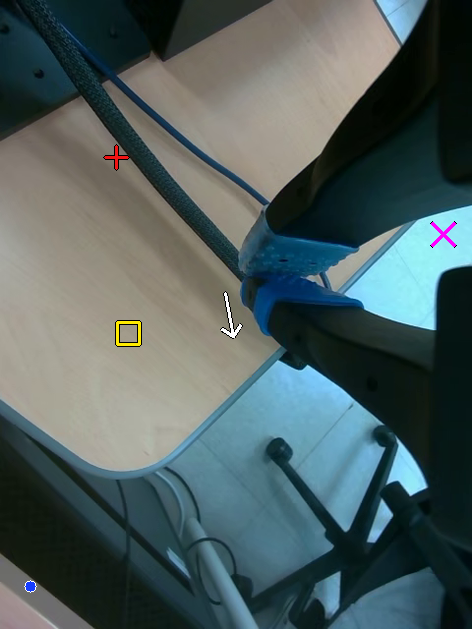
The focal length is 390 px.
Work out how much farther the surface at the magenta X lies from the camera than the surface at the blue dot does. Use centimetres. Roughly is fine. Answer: 103 centimeters
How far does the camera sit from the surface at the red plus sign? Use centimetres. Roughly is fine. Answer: 27 centimeters
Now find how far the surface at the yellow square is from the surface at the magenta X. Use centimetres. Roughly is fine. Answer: 131 centimeters
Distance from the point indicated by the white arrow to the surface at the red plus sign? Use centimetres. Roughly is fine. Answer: 16 centimeters
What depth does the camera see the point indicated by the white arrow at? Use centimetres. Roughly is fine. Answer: 31 centimeters
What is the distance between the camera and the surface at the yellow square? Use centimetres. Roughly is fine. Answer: 28 centimeters
